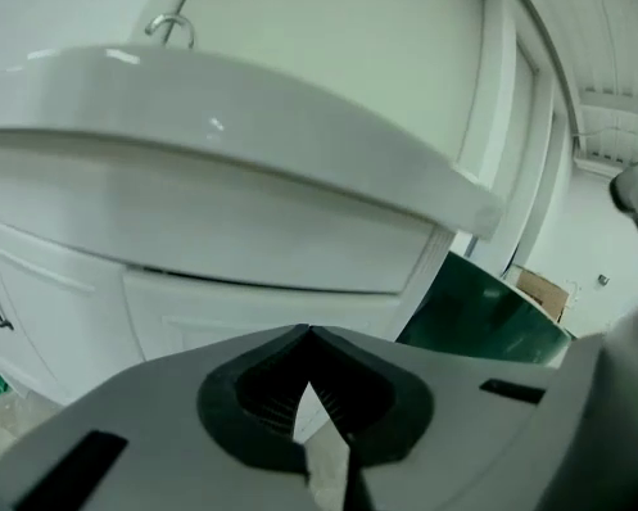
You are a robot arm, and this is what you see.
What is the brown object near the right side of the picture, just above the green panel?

A cardboard box

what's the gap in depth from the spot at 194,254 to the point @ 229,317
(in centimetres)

3.6 centimetres

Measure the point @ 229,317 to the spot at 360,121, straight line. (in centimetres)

19.4 centimetres

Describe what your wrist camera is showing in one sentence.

Your gripper is in the foreground, facing a white cabinet with a glossy white countertop, with a green panel and a cardboard box off to the right.

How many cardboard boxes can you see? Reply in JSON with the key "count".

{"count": 1}

